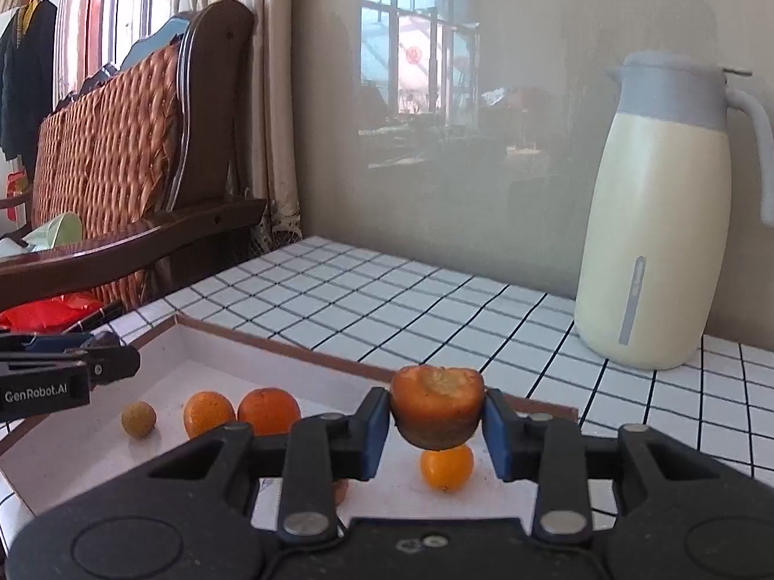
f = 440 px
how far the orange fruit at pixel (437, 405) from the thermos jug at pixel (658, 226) Approximately 0.279 m.
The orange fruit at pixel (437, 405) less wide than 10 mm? No.
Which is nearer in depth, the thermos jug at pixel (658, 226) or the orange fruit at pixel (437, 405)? Looks like the orange fruit.
